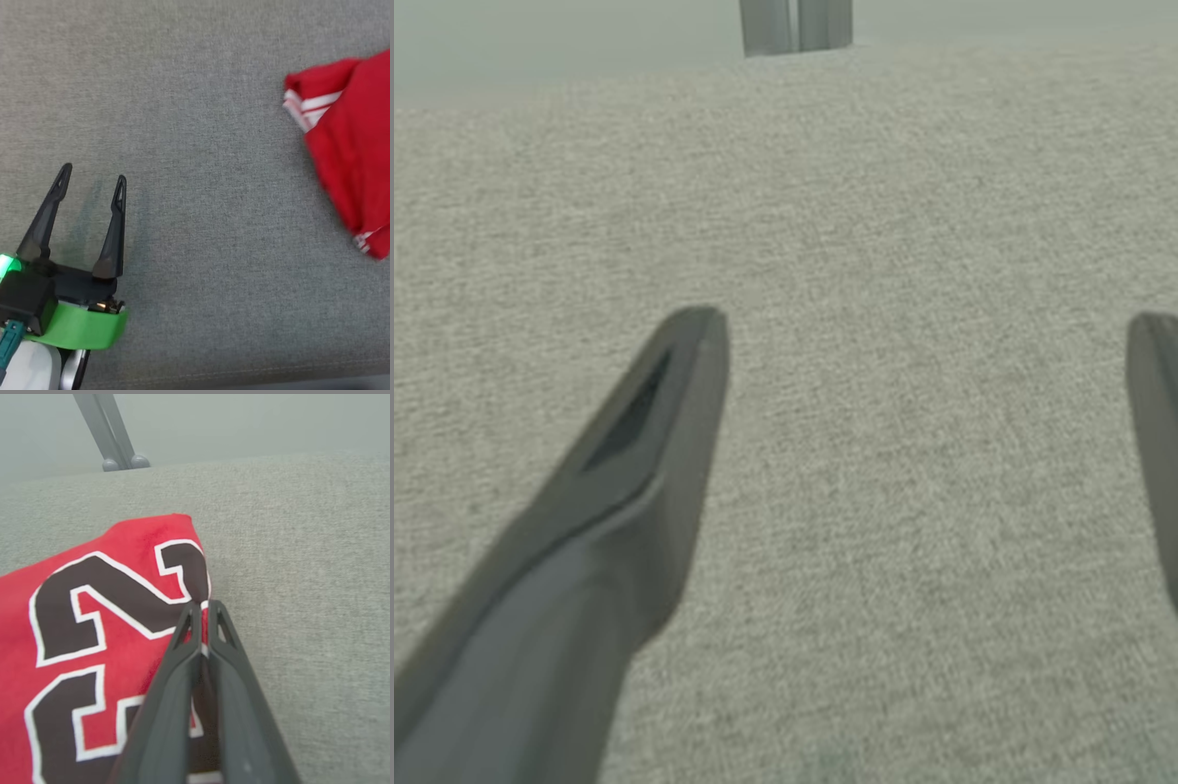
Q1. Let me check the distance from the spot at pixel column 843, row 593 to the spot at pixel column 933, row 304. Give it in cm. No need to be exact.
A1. 8 cm.

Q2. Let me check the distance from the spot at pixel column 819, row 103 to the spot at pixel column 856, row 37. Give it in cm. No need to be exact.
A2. 39 cm.

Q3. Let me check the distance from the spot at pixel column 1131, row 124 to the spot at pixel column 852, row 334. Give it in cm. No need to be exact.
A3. 14 cm.

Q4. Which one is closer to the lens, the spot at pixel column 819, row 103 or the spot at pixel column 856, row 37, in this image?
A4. The spot at pixel column 819, row 103.

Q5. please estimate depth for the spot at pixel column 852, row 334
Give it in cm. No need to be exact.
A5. 22 cm.

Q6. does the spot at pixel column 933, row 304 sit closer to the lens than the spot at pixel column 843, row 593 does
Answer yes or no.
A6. No.

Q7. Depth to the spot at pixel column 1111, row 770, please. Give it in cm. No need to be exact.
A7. 15 cm.

